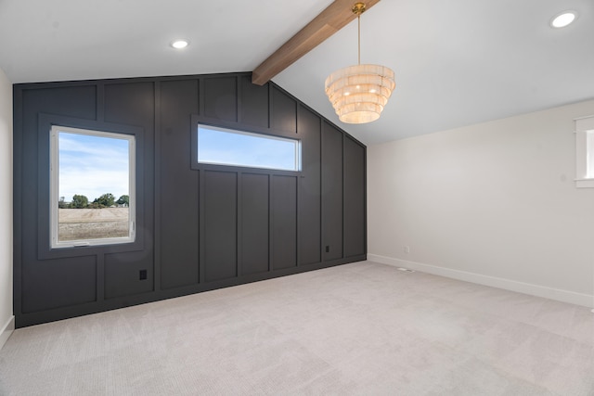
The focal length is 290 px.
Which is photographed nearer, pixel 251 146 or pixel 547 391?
pixel 547 391

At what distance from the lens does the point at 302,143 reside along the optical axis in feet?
16.9

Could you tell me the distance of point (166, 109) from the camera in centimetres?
377

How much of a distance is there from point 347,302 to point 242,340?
1.46 meters

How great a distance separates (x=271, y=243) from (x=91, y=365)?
2.82 m

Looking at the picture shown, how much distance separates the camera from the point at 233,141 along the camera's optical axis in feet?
14.6

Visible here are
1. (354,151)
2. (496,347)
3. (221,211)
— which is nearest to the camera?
(496,347)

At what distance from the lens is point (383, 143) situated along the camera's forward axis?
19.0ft

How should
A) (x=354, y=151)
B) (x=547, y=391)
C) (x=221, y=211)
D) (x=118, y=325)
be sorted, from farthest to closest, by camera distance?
(x=354, y=151)
(x=221, y=211)
(x=118, y=325)
(x=547, y=391)

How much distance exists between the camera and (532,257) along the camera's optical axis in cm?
387

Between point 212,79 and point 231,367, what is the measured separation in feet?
11.9

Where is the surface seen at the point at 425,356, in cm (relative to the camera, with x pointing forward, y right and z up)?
(231, 103, -127)

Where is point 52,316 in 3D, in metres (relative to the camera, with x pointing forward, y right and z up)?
(3.01, -2.54, -1.23)

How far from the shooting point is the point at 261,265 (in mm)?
4594

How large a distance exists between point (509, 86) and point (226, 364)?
4281 mm

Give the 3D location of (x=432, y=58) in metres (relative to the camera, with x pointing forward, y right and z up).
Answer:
(3.44, 1.60, 1.65)

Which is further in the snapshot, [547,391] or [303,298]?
[303,298]

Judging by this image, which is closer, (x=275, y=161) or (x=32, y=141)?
(x=32, y=141)

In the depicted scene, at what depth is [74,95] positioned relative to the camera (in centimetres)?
315

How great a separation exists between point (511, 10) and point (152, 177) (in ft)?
13.5

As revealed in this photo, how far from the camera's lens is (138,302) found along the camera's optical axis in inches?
138

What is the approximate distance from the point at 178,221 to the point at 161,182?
550 mm

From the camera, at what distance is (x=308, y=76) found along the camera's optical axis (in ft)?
14.5
